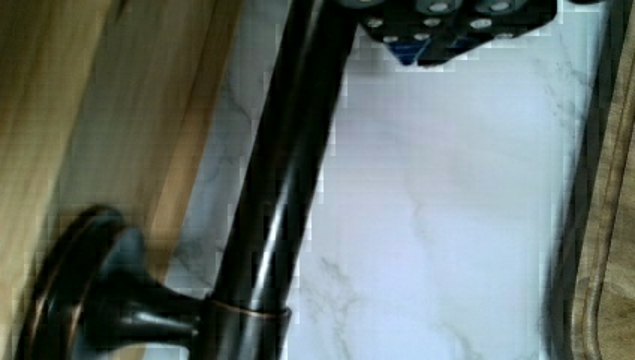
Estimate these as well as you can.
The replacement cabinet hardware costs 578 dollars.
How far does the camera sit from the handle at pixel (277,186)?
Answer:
4.5 inches
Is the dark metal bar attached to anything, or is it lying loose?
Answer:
The dark metal bar is attached to a round-based mount on the wooden surface.
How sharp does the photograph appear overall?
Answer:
Somewhat blurry
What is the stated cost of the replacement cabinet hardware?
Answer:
The stated cost of the replacement cabinet hardware is 578 dollars.
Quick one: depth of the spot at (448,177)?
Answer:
9.0 inches
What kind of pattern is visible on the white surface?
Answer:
Faint grey, marble-like veining
